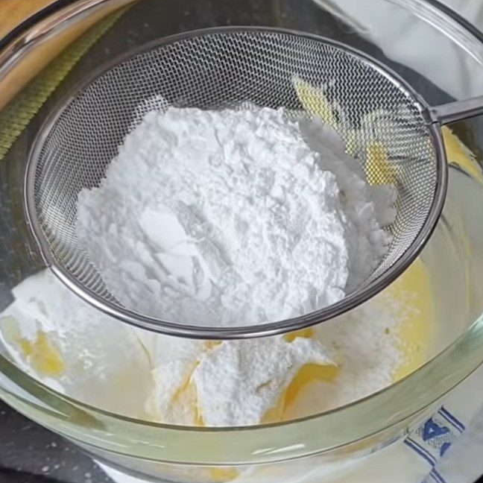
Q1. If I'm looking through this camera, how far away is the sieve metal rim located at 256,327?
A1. 56.3cm

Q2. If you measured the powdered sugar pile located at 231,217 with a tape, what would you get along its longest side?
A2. 13.6cm

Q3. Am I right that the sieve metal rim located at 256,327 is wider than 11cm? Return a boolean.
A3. true

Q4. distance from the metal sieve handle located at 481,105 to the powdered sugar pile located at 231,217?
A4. 11.8cm

